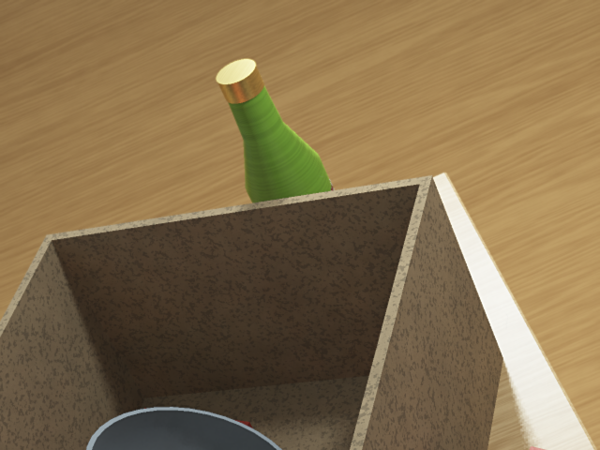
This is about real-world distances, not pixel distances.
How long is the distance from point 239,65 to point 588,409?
1381 millimetres

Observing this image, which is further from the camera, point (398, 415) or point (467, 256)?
point (467, 256)

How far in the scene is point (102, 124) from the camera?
3.58 metres

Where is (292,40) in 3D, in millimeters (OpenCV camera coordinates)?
(-17, -438, 3565)

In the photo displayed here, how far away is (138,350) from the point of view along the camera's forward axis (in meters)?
1.15

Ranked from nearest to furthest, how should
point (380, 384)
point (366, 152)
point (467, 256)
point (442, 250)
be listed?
1. point (380, 384)
2. point (442, 250)
3. point (467, 256)
4. point (366, 152)

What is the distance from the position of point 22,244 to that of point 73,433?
2247mm

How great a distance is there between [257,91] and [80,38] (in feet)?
9.93

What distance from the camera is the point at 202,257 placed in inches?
42.16

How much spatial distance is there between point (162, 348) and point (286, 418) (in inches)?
4.43

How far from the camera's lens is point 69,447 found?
3.543ft

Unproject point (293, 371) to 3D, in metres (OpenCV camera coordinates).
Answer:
(-0.005, 0.110, 1.128)

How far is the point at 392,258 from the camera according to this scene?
3.380ft

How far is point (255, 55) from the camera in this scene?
3574mm

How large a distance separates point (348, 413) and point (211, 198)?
2087 mm

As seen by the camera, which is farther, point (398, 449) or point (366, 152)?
point (366, 152)

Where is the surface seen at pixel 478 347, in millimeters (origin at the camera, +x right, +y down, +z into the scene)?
(122, 84, 1027)

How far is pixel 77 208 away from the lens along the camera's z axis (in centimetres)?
332.0

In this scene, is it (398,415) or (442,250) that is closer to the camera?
(398,415)

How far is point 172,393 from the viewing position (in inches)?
46.28

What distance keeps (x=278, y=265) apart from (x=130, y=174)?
2324 mm

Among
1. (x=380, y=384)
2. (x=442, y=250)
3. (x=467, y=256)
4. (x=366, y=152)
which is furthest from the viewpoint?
(x=366, y=152)

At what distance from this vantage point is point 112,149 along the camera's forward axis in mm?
3471
